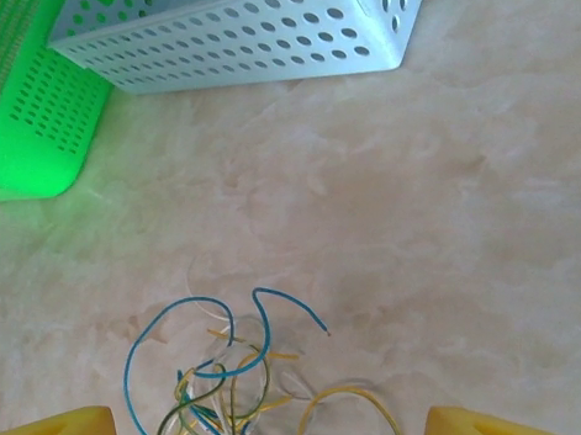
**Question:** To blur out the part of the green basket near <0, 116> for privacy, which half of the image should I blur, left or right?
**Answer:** Left

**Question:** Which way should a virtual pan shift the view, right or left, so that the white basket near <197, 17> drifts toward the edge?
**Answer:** Right

